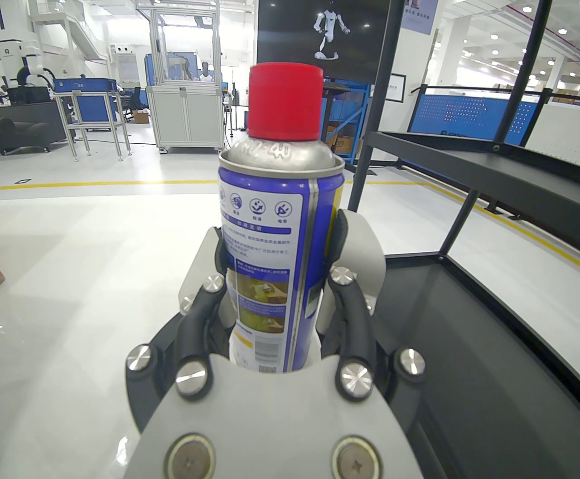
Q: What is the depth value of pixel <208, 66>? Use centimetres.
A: 307.3 cm
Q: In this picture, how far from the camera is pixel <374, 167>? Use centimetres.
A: 312.4 cm
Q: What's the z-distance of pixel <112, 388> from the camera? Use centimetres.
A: 15.8 cm
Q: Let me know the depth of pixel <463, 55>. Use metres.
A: 2.922 m
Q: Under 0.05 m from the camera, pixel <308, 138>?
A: No
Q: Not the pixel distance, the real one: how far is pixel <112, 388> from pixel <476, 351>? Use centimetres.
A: 60.3 cm
